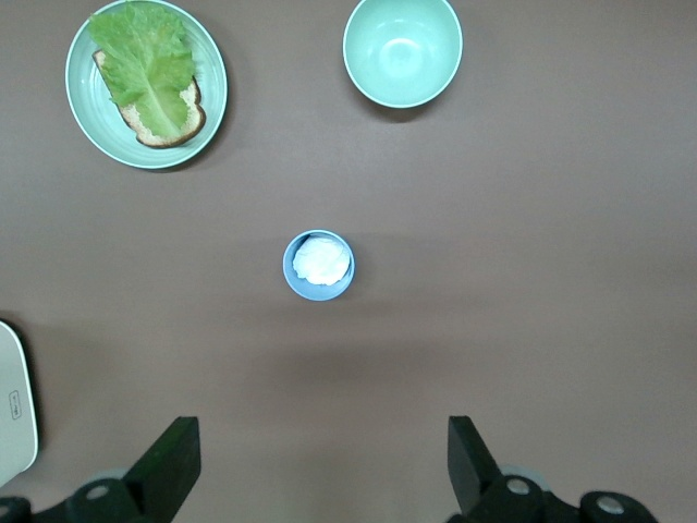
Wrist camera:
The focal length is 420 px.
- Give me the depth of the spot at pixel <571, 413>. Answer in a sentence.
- In camera coordinates, the spot at pixel <571, 413> has a depth of 589 millimetres.
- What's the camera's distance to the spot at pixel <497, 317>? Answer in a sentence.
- From the lens, the spot at pixel <497, 317> is about 571 millimetres away.
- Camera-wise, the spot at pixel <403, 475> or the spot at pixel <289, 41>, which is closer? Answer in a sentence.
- From the camera's viewpoint, the closer of the spot at pixel <403, 475> and the spot at pixel <289, 41> is the spot at pixel <289, 41>.
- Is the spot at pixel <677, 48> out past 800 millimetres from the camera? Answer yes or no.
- no
